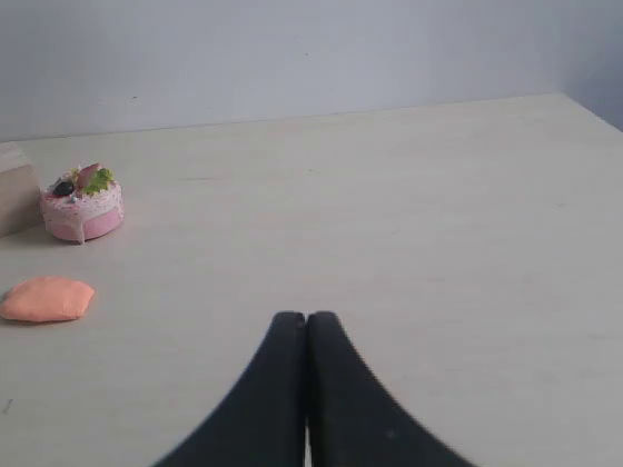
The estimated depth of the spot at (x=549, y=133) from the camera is 62.2 cm.
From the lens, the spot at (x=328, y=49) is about 64.3 cm away.
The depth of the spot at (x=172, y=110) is 66.3 cm.
